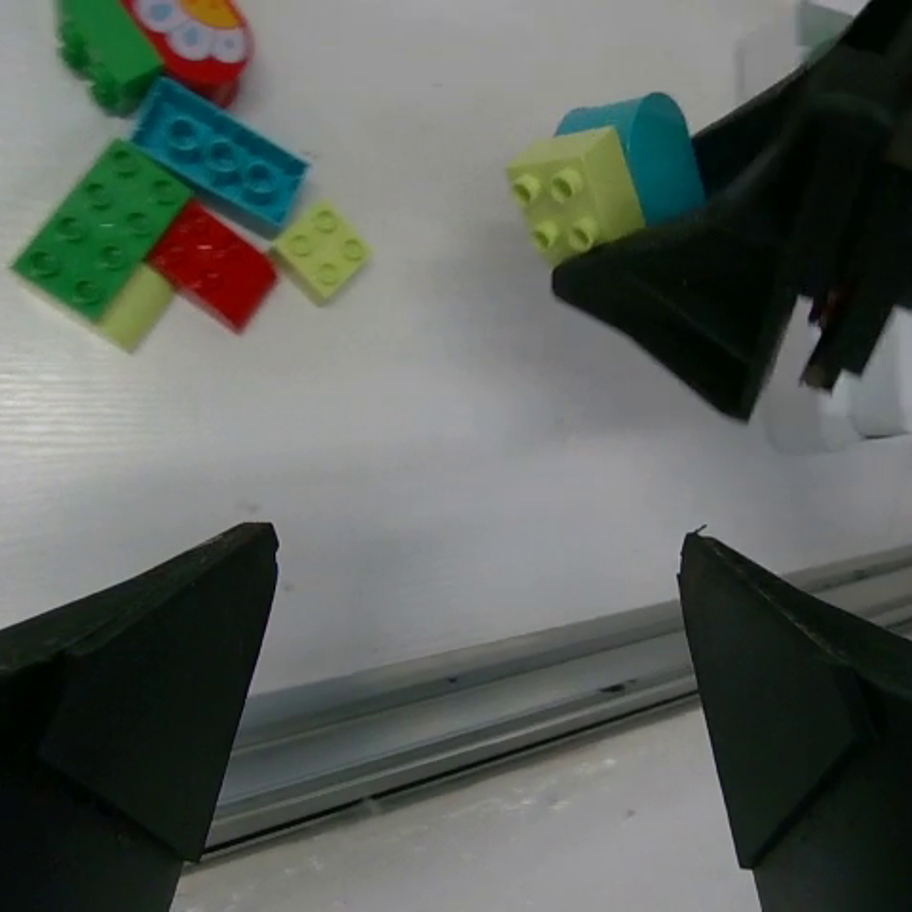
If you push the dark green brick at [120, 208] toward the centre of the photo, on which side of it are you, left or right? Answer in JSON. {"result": "left"}
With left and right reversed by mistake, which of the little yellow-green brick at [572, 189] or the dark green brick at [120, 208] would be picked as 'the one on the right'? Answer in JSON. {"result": "the dark green brick"}
